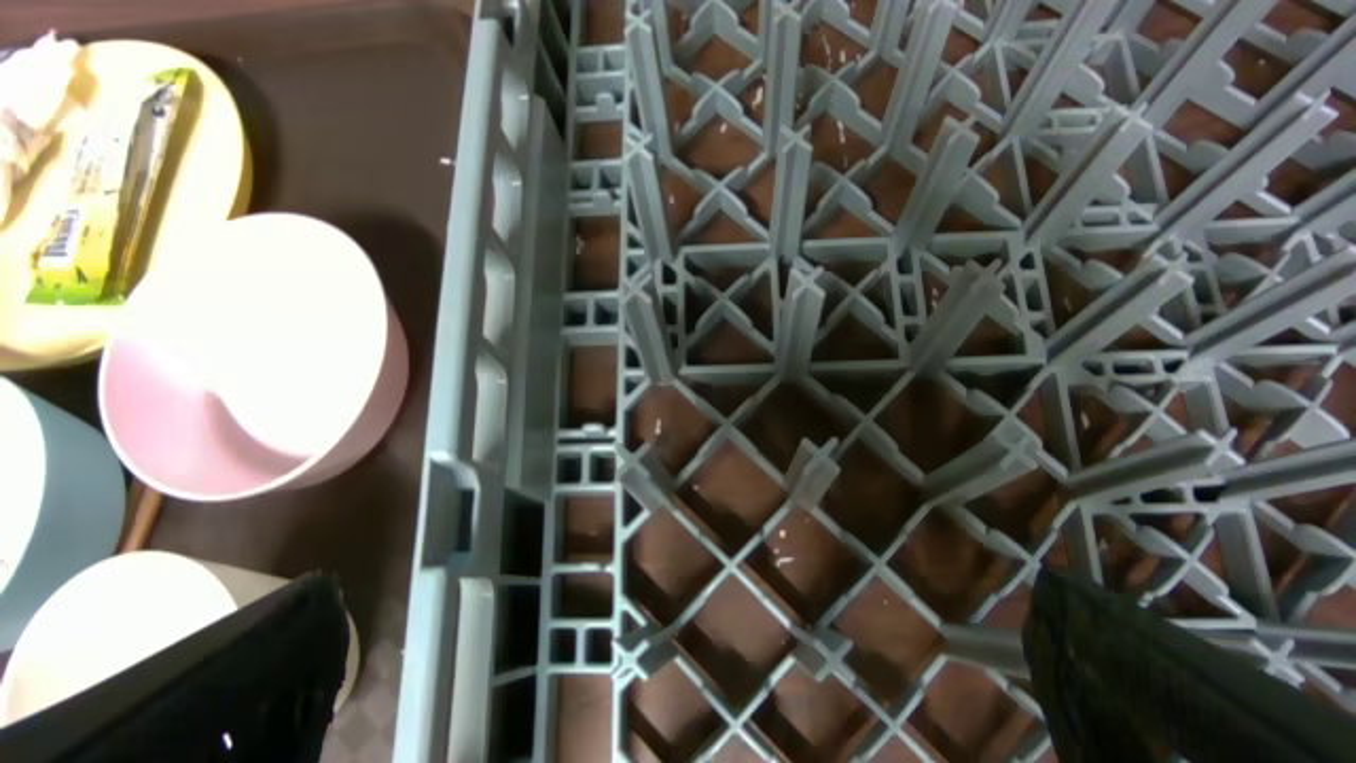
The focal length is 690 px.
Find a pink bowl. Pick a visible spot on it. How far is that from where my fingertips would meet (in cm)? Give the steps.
Where the fingertips would meet: pixel (670, 631), depth ≈ 9.5 cm
Pink bowl: pixel (257, 352), depth ≈ 31.1 cm
Forward = object depth - fingertip depth = 31.1 - 9.5 = 21.6 cm
Right of the fingertips ≈ -18.8 cm
Down from the fingertips ≈ -4.6 cm
Total distance = sqrt(forward^2 + right^2 + down^2) = sqrt(21.6^2 + (-18.8)^2 + (-4.6)^2) = 29.0 cm
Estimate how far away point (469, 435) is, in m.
0.21
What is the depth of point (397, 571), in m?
0.28
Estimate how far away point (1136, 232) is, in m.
0.28
